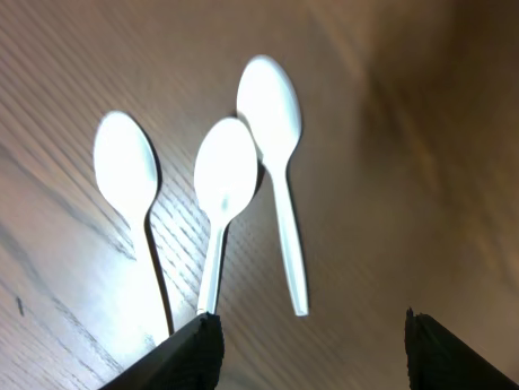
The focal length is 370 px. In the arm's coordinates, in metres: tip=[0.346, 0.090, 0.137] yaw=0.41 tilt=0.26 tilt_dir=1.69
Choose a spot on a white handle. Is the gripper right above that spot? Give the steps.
White handle: pixel (286, 210)
Going straight down, the gripper lands at: (291, 209)
Offset right in the picture ≈ -0.004 m
Offset up in the picture ≈ -0.001 m
Picture right, in the arm's axes = (cos(yaw), sin(yaw)) = (cos(0.41), sin(0.41)) = (0.917, 0.399)
Picture up, in the arm's axes = (-sin(yaw), cos(yaw)) = (-0.399, 0.917)
Move = offset right · picture right + offset up · picture up = -0.004 · (0.917, 0.399) + (-0.001) · (-0.399, 0.917) = (-0.003, -0.003) m
New position = tip + move = (0.346, 0.090) + (-0.003, -0.003) = (0.343, 0.087) m
Length of the move = √((-0.003)² + (-0.003)²) = 0.004 m
Lined up (within 0.02 m)? 0.004 < 0.02, so yes
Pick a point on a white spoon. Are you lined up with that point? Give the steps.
White spoon: pixel (124, 162)
Going straight down, the gripper lands at: (291, 209)
Offset right in the picture ≈ -0.102 m
Offset up in the picture ≈ 0.030 m
Picture right, in the arm's axes = (cos(yaw), sin(yaw)) = (cos(0.41), sin(0.41)) = (0.917, 0.399)
Picture up, in the arm's axes = (-sin(yaw), cos(yaw)) = (-0.399, 0.917)
Move = offset right · picture right + offset up · picture up = -0.102 · (0.917, 0.399) + 0.030 · (-0.399, 0.917) = (-0.106, -0.013) m
New position = tip + move = (0.346, 0.090) + (-0.106, -0.013) = (0.240, 0.077) m
Length of the move = √((-0.106)² + (-0.013)²) = 0.107 m
Lined up (within 0.02 m)? 0.107 ≥ 0.02, so no
